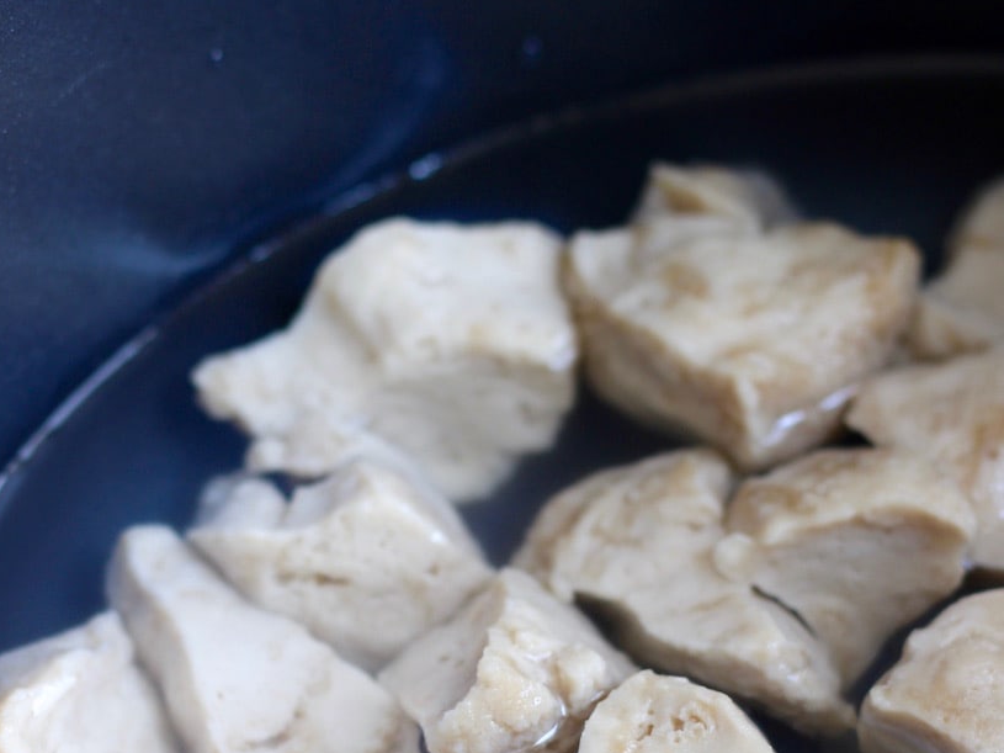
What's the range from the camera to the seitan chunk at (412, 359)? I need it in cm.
The distance between the lens and the seitan chunk at (412, 359) is 30.8 centimeters.
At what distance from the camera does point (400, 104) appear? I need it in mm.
The camera is separated from point (400, 104) by 330 millimeters.
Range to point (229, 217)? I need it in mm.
Point (229, 217) lies at roughly 324 millimeters from the camera.
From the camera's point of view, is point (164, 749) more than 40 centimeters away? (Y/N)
N.
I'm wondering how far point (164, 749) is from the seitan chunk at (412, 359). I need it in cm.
The direct distance between the seitan chunk at (412, 359) and point (164, 749) works out to 5.5 centimeters.
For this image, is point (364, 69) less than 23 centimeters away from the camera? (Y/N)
N.
